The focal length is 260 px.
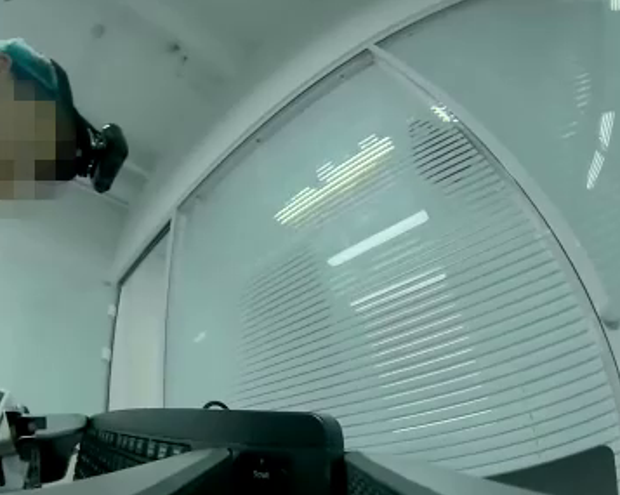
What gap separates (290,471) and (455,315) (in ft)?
1.435

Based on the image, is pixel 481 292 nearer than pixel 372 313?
Yes

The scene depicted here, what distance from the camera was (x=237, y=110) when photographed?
4.851 feet

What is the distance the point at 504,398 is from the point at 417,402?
145 millimetres

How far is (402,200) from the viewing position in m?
0.608

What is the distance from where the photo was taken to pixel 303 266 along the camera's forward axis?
0.690 metres

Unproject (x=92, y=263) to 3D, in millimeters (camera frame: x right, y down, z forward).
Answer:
(-1679, 32, 1685)

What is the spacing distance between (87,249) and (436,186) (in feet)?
7.624

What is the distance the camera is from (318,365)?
0.528 meters

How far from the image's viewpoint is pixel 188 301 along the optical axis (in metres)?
0.958

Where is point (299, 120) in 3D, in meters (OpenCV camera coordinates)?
(-0.037, -0.524, 1.079)

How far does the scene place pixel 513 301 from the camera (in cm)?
38.0

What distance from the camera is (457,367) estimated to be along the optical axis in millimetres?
379

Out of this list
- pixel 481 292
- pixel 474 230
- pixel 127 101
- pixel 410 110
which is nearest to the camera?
pixel 481 292

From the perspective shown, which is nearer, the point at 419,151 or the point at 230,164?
the point at 419,151

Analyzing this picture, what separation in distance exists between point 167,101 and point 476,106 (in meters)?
2.086

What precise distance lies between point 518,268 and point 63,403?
212.0 cm

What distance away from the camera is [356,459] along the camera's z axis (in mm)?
78

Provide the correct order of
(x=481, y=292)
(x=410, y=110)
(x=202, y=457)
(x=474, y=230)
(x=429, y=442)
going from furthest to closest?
(x=410, y=110) → (x=474, y=230) → (x=481, y=292) → (x=429, y=442) → (x=202, y=457)

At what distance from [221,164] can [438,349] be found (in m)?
1.219

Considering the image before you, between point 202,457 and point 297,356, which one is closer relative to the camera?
point 202,457

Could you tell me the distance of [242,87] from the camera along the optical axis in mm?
1636

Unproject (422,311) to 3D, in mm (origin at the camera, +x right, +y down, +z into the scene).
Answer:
(213, 112, 462)
